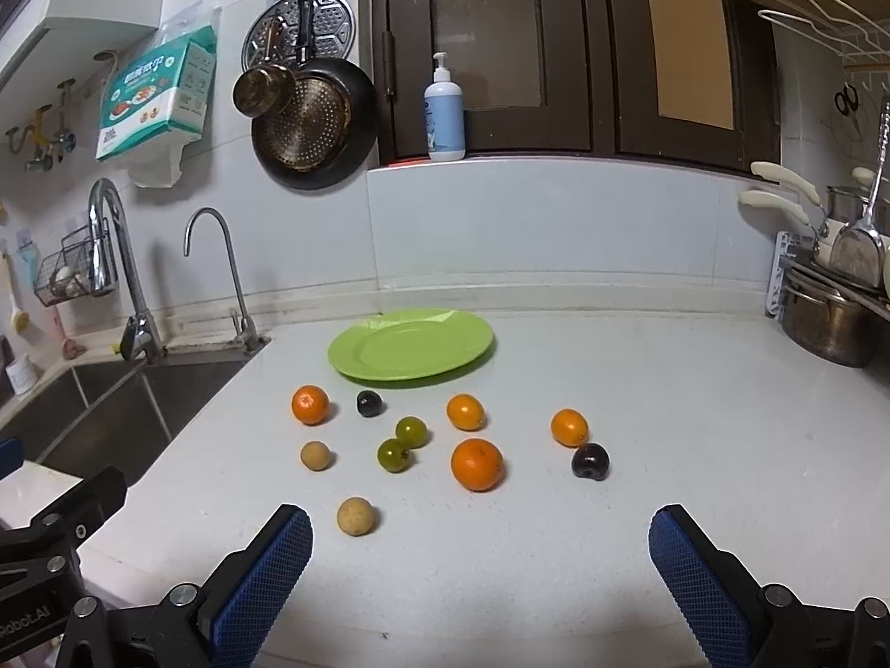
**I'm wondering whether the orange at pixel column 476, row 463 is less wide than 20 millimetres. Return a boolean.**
False

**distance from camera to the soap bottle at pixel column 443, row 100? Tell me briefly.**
About 508 millimetres from the camera.

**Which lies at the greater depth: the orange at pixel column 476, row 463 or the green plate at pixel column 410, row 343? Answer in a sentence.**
The green plate sits farther back.

